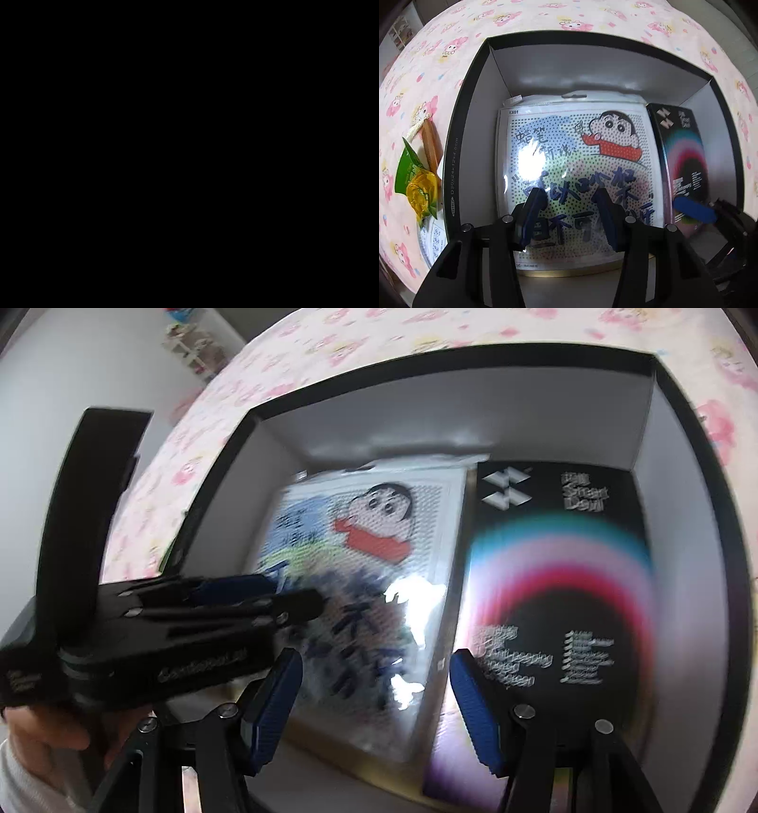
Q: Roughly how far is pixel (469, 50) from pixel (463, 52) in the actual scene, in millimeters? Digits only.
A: 19
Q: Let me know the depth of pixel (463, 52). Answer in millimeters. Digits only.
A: 276
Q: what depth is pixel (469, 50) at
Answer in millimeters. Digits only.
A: 278
